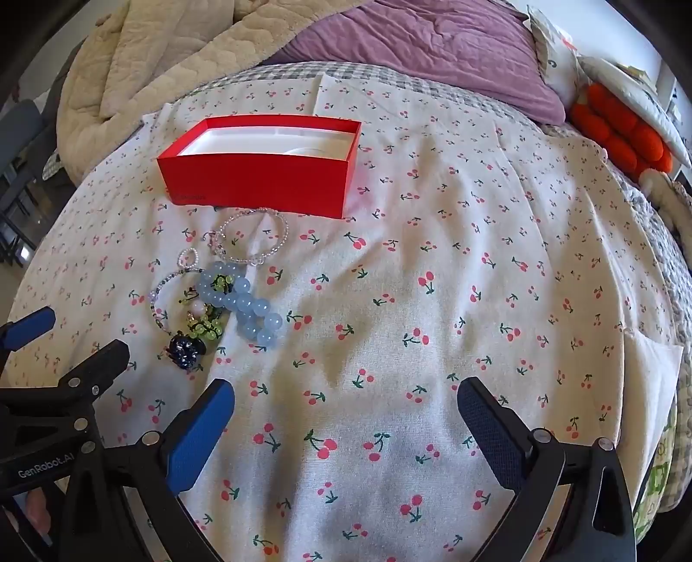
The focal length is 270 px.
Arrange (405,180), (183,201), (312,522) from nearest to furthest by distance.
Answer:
(312,522)
(183,201)
(405,180)

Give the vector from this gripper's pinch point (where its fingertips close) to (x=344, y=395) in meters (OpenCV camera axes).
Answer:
(-0.003, 0.015, 0.015)

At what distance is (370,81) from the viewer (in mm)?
317

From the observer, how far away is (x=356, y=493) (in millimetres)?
119

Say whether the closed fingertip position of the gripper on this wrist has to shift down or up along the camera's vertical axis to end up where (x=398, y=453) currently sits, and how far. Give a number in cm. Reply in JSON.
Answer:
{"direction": "down", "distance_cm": 4.5}

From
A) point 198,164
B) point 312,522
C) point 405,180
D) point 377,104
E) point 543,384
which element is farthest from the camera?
point 377,104

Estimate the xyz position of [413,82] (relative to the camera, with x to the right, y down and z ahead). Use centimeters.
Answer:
(12.7, -42.3, 36.6)

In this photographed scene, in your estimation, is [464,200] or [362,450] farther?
[464,200]

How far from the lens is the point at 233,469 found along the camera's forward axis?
0.395ft

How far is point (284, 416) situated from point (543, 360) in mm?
188

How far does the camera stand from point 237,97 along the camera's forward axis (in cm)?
31.7

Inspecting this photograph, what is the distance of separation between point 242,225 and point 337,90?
0.29 m

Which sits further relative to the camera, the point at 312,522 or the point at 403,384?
the point at 403,384

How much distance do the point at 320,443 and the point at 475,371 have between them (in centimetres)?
10.9

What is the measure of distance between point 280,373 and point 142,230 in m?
0.21

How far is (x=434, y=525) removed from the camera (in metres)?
0.11

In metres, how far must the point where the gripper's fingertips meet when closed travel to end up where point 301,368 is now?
0.04

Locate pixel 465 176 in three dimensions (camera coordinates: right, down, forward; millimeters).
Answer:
(131, -142, 251)

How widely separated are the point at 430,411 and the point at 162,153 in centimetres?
30.0

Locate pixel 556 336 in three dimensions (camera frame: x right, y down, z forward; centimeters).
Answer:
(17.6, 2.7, 17.2)

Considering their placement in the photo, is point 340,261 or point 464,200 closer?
point 340,261

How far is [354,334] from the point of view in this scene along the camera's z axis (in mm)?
167

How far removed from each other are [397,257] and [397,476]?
5.94 inches

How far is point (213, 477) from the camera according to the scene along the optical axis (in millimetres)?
116

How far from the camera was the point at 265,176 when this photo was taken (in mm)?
188

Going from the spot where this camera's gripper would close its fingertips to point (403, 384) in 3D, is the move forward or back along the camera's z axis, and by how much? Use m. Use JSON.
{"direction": "forward", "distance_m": 0.023}

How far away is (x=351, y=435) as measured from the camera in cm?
12.9
